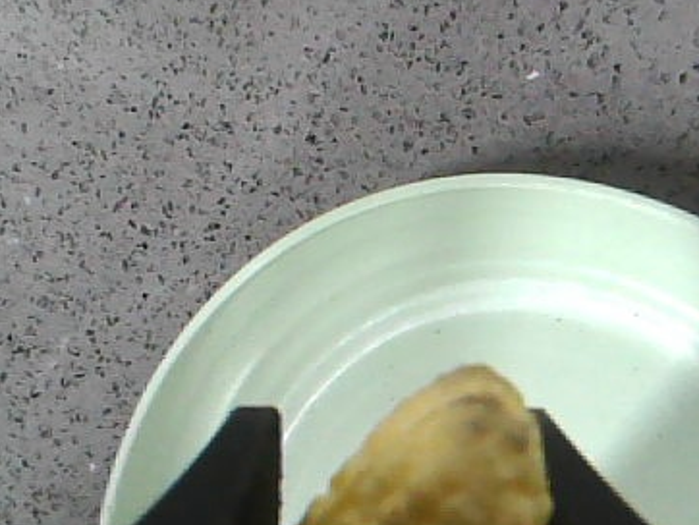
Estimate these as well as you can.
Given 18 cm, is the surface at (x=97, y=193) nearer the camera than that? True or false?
false
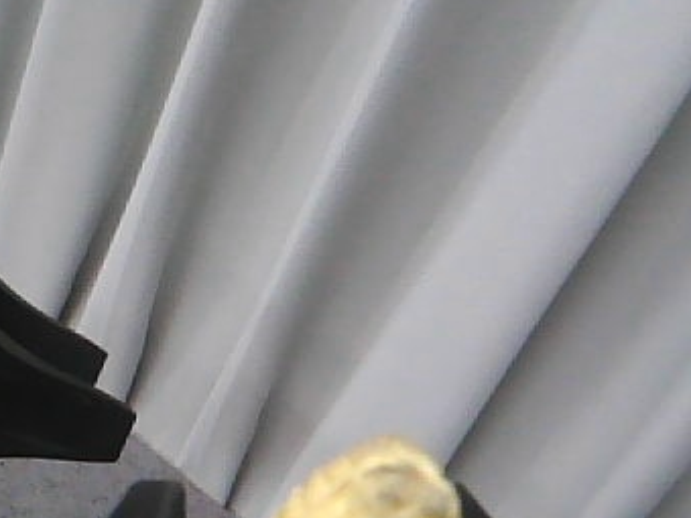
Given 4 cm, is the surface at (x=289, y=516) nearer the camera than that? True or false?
false
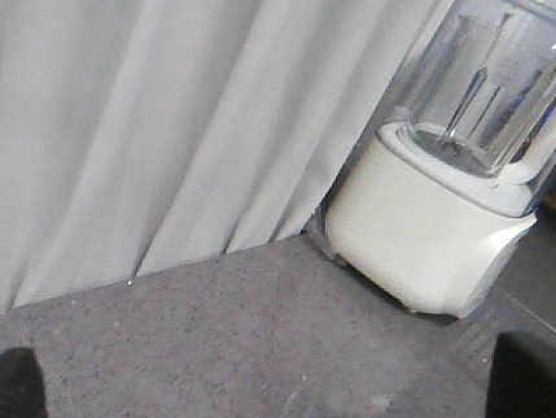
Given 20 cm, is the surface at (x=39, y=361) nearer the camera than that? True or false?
false
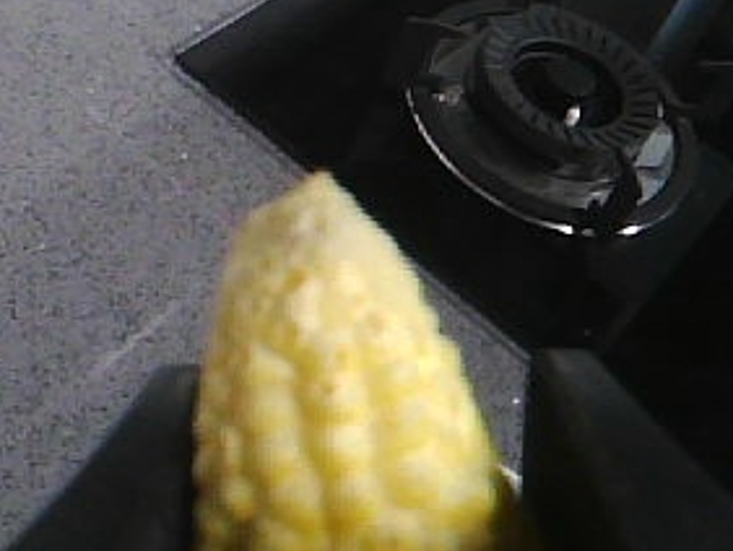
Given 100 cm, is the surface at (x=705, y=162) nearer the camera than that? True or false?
true
